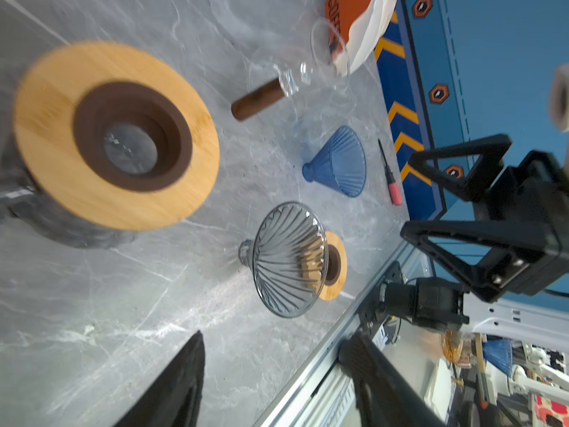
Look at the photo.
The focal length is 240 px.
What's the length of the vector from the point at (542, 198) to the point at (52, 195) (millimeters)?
296 millimeters
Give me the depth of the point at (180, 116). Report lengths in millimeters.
152 millimeters
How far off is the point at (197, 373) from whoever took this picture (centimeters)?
8.2 centimeters
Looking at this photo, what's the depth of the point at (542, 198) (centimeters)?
17.1 centimeters
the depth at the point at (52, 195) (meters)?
0.110 meters
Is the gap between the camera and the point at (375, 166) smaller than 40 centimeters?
no
